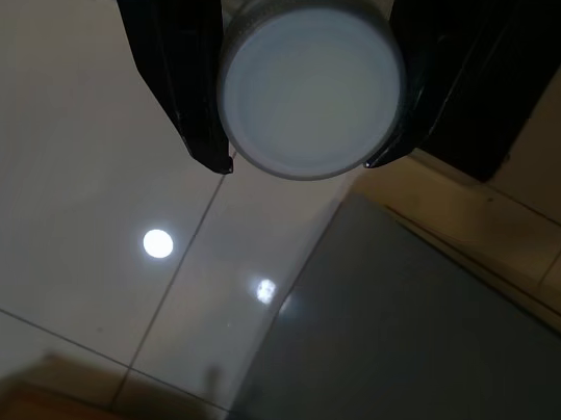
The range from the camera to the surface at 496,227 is 81.2cm.
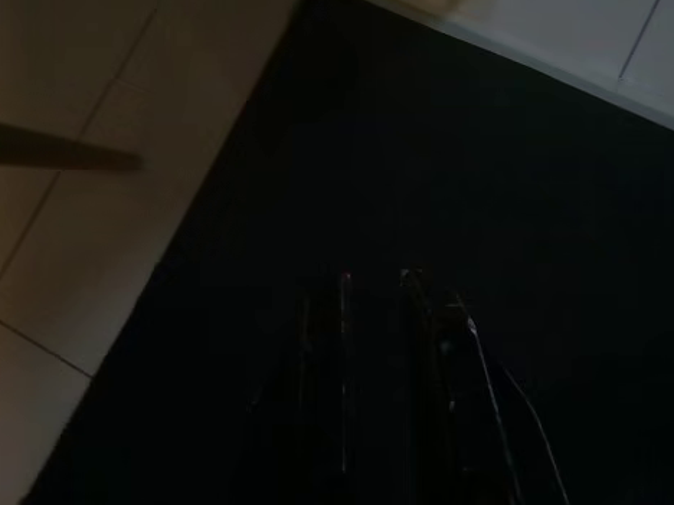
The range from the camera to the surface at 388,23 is 78.5cm.
